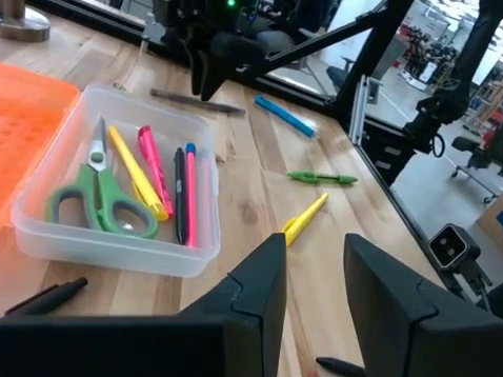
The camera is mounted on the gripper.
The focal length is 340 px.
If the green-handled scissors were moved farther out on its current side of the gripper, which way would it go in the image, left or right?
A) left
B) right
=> A)
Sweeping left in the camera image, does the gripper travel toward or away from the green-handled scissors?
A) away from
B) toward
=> B)
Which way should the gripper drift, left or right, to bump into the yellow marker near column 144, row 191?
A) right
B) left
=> B)
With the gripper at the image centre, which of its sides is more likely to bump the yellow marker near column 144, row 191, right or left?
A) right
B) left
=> B)
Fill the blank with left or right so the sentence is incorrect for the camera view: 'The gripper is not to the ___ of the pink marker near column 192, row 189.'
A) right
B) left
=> A)
